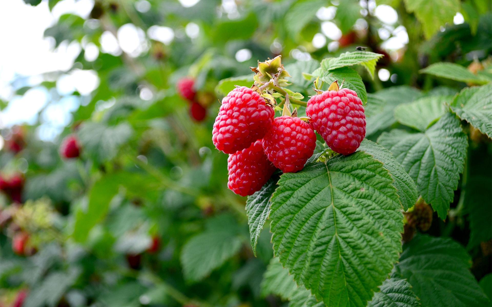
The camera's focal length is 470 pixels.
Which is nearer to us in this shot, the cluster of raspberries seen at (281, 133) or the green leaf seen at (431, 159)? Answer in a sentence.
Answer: In the depth comparison of the cluster of raspberries seen at (281, 133) and the green leaf seen at (431, 159), the closer one is the cluster of raspberries.
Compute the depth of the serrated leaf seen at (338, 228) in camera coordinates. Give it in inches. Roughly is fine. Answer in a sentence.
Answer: The camera sees the serrated leaf seen at (338, 228) at a depth of 6 in.
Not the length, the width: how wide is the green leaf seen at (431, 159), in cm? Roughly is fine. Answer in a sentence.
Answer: The green leaf seen at (431, 159) measures 3 cm across.
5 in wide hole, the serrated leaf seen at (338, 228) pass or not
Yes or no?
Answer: yes
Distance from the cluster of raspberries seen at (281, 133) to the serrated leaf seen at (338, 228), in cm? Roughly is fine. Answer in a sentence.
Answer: The distance of the serrated leaf seen at (338, 228) from the cluster of raspberries seen at (281, 133) is about 4 cm.
